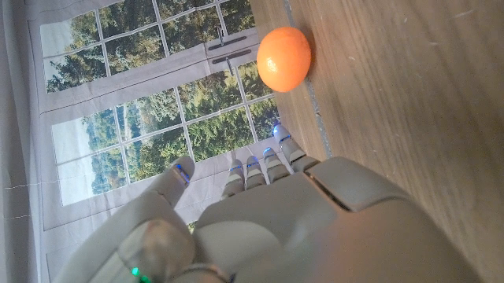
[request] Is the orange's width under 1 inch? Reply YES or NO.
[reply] NO
